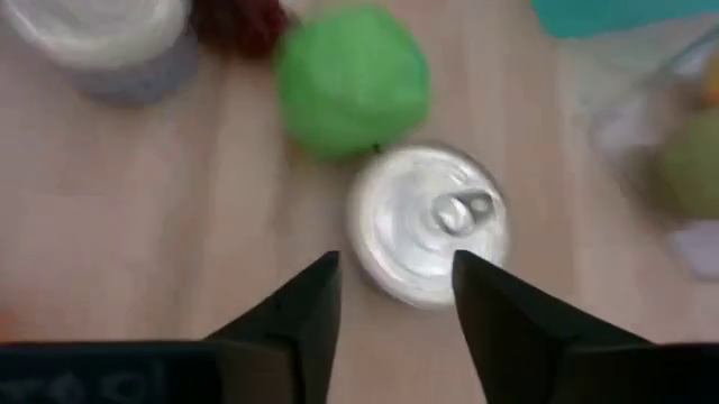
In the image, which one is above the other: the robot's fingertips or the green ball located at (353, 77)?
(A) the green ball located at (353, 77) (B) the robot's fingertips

A

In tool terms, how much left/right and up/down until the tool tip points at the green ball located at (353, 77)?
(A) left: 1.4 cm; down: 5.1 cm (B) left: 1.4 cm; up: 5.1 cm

B

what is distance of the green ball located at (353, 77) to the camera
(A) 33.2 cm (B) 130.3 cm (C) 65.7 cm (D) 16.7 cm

D

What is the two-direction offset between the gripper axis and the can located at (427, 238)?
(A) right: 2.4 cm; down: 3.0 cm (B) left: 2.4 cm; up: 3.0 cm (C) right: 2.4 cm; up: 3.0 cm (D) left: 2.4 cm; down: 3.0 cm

A

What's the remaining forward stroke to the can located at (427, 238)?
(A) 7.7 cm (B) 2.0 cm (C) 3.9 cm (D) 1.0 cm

A

